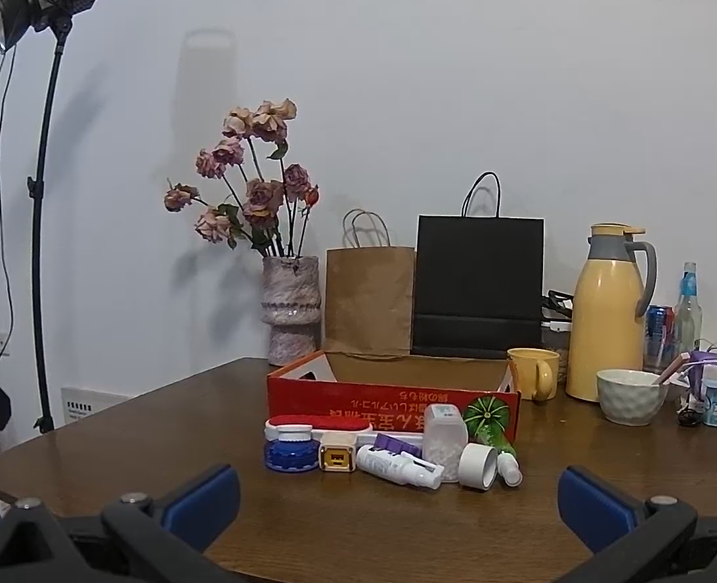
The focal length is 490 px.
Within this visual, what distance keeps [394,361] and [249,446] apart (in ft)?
1.089

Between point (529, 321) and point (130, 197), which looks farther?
point (130, 197)

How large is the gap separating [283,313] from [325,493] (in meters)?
0.621

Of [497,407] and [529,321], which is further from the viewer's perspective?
[529,321]

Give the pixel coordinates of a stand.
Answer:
(46, 0)

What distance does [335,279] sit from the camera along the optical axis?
109.0 cm

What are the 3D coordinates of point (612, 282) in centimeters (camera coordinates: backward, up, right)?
(-74.2, 2.5, 42.4)

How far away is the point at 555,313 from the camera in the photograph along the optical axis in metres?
0.906

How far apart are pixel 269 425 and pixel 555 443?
0.362m

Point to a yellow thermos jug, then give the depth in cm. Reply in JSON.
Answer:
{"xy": [606, 311], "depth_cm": 74.3}

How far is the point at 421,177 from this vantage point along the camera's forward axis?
3.490 feet

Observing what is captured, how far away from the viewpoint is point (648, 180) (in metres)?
0.919

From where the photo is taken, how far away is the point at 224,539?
0.351 meters

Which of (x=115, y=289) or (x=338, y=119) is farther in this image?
(x=115, y=289)

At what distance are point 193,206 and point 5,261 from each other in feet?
3.090

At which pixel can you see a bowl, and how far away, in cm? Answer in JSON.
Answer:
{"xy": [633, 397], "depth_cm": 60.3}

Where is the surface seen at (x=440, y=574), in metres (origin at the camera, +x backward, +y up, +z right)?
(-0.304, -0.201, 0.056)

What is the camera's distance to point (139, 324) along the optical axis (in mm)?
1305

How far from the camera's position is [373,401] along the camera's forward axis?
59.9 cm

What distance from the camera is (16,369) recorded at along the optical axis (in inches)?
59.03

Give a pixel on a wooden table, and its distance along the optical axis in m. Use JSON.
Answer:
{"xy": [335, 524], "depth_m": 0.382}
